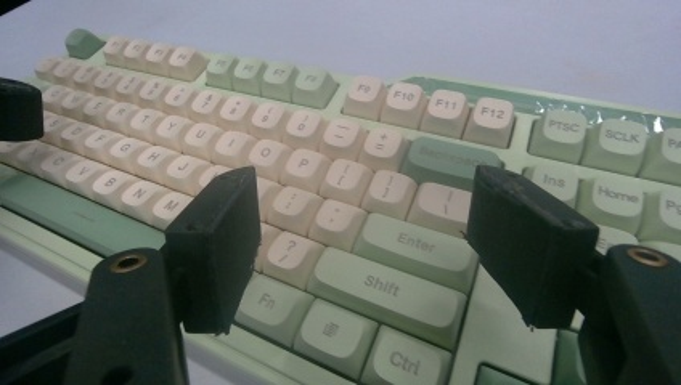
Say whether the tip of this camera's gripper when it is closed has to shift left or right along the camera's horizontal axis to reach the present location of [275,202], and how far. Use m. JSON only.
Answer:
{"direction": "left", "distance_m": 0.034}

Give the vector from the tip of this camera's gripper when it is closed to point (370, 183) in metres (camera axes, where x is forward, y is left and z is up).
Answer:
(0.025, -0.003, 0.010)

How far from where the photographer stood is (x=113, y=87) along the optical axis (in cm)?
19.9

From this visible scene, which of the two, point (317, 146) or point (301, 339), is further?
point (317, 146)

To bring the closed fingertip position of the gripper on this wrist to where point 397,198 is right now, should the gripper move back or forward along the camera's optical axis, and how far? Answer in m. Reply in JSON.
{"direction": "forward", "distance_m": 0.018}

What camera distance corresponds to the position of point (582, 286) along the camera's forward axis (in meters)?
0.066

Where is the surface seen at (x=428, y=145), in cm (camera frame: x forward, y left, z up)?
(13.9, -3.5, 1.9)

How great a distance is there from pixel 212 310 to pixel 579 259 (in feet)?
0.237

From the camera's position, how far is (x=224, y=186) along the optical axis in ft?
0.280

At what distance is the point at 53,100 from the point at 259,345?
0.195 metres

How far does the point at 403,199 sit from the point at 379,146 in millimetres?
26

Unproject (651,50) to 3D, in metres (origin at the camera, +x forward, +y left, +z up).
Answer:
(0.215, -0.192, 0.088)

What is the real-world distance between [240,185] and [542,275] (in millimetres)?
69

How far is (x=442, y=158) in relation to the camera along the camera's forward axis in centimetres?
13.5

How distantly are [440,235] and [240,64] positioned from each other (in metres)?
0.137

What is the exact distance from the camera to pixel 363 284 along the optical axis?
0.113 metres

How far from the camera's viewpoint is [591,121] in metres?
0.141

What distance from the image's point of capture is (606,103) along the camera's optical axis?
0.148 metres

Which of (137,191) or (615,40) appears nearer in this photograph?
(137,191)

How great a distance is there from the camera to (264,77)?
0.580 ft

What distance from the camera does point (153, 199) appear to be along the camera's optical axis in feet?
0.479

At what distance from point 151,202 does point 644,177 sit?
191mm

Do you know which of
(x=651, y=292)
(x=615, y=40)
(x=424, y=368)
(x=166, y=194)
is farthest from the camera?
(x=615, y=40)

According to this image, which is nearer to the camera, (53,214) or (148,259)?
(148,259)

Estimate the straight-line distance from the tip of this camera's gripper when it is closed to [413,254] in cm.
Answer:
2.2

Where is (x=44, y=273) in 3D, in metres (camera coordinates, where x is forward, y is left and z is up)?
(0.163, 0.139, -0.038)

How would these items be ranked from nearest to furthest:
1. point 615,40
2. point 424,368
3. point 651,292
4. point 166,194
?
1. point 651,292
2. point 424,368
3. point 166,194
4. point 615,40
